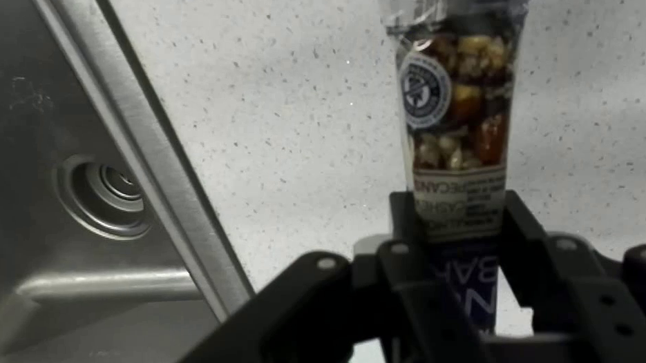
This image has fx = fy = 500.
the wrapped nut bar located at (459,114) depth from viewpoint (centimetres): 12.8
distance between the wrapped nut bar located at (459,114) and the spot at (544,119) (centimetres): 16.0
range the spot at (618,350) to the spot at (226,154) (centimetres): 27.6
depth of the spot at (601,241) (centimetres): 29.9
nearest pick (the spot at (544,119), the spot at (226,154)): spot at (544,119)
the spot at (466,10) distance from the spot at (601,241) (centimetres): 24.1
